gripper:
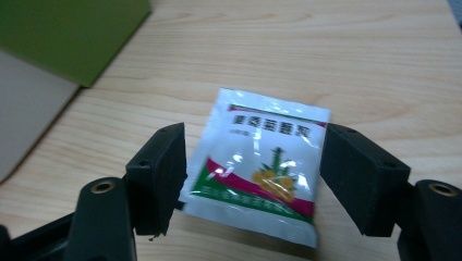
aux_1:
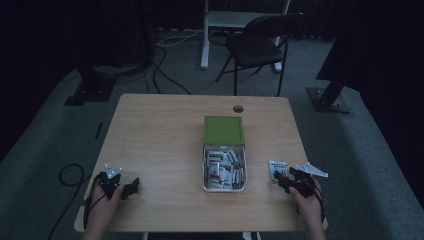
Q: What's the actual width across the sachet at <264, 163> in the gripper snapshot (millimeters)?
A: Approximately 68 mm.
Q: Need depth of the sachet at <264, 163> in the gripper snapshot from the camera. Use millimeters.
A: Approximately 121 mm.
